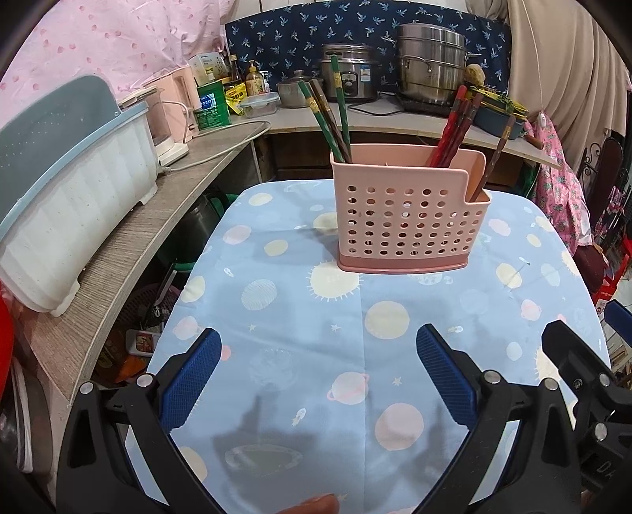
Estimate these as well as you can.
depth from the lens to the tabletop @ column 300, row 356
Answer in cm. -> Close to 23.8 cm.
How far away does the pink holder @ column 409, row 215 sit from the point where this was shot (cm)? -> 24.0 cm or so.
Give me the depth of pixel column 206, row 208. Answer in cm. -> 60.3 cm, roughly.
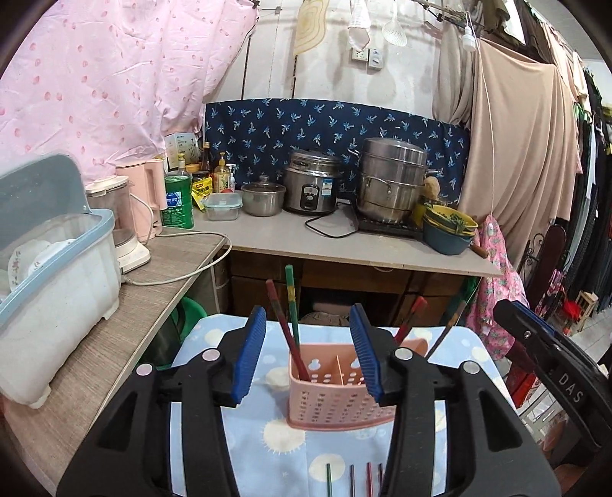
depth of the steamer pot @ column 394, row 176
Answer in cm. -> Close to 79.6 cm.
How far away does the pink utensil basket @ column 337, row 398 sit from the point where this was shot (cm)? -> 23.2 cm or so.
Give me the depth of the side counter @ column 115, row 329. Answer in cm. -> 30.8 cm, roughly.
